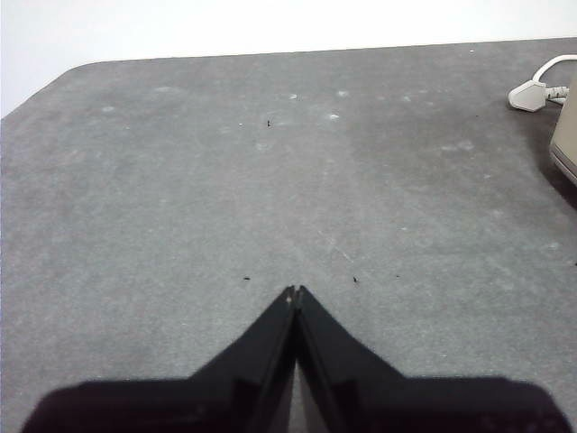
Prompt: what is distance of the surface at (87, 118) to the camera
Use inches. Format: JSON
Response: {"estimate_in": 20.4}

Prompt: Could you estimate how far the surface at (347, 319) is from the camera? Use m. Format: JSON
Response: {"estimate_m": 0.250}

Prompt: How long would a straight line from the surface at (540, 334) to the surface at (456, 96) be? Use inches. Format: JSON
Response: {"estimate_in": 14.0}

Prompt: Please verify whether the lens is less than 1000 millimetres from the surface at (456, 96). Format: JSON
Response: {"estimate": true}

